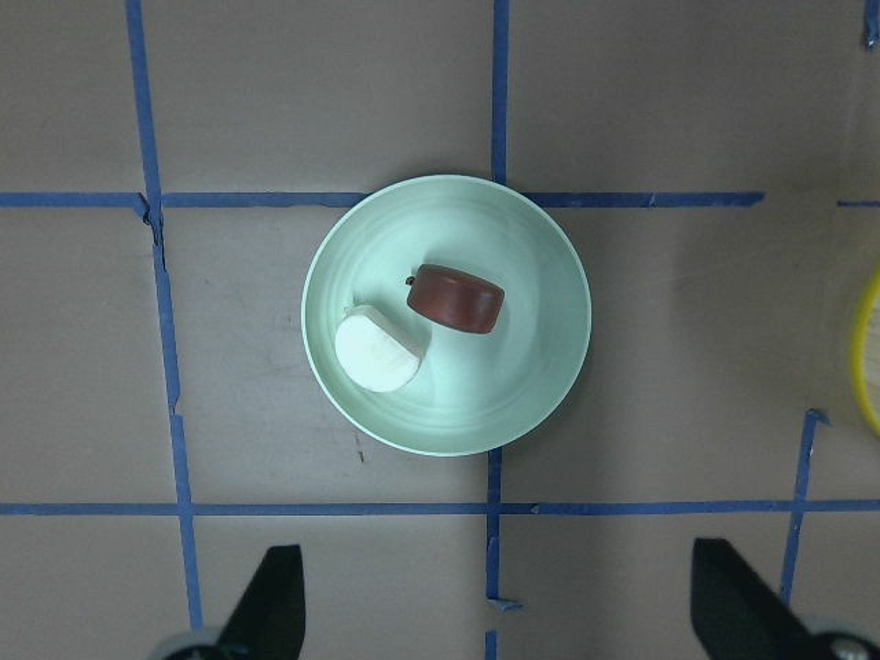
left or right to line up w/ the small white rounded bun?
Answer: left
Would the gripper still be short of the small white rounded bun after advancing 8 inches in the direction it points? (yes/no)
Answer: yes
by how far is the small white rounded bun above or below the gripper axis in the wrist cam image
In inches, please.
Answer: up by 0.5 inches
